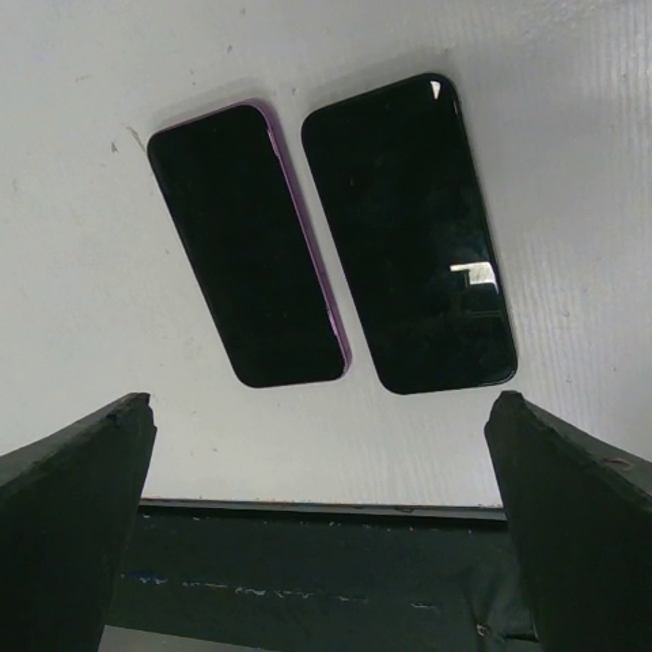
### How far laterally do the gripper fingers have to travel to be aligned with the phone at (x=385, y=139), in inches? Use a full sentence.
To line the gripper up with the phone at (x=385, y=139), it needs to move 1.0 in to the right.

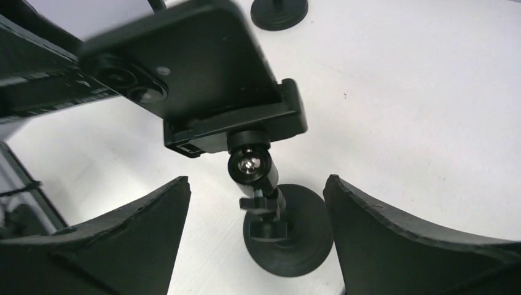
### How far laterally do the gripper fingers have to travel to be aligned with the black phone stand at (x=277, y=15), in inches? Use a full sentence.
To line the gripper up with the black phone stand at (x=277, y=15), it needs to move 1.3 in to the right.

